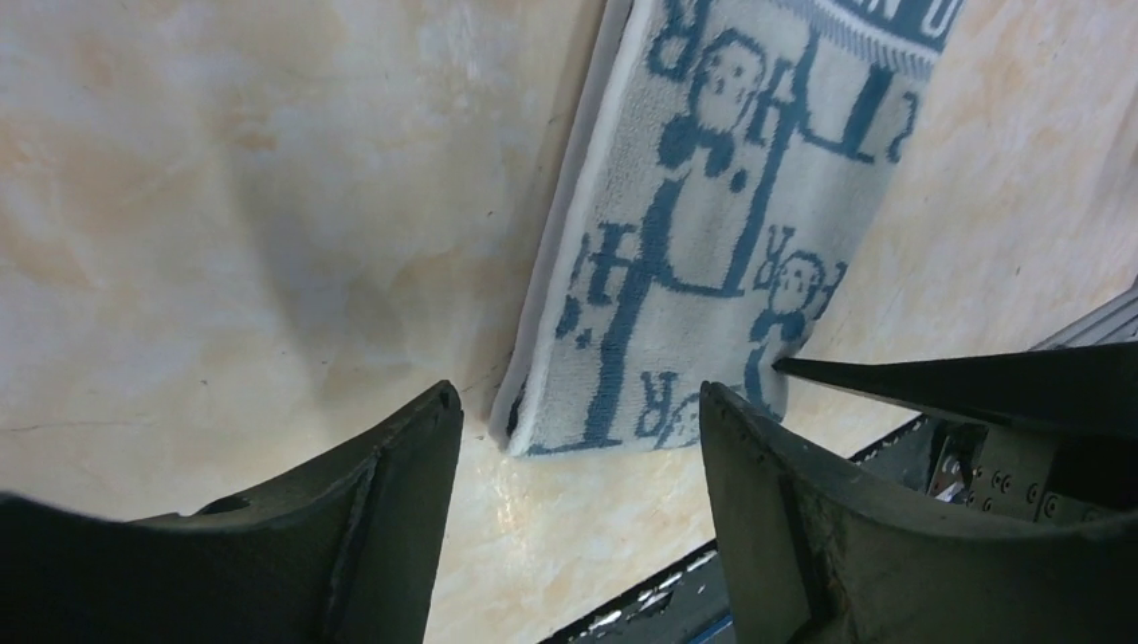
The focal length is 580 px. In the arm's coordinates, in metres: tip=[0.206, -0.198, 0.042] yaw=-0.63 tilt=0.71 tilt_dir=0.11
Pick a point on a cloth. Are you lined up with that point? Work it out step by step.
Cloth: at (756, 117)
Where the gripper would land if it went straight down: (541, 366)
Gap right in the image ~ 0.069 m
Gap up in the image ~ 0.064 m
Image right, in the arm's axes = (cos(yaw), sin(yaw)) = (cos(-0.63), sin(-0.63)) = (0.808, -0.589)
Image up, in the arm's axes = (-sin(yaw), cos(yaw)) = (0.589, 0.808)
Move = gap right * image right + gap up * image up = 0.069 * (0.808, -0.589) + 0.064 * (0.589, 0.808) = (0.093, 0.011) m
Goal = tip + move = (0.206, -0.198) + (0.093, 0.011) = (0.299, -0.187) m
Length of the move = sqrt(0.093**2 + 0.011**2) = 0.094 m
Lined up (within 0.02 m)? 0.094 >= 0.02, so no
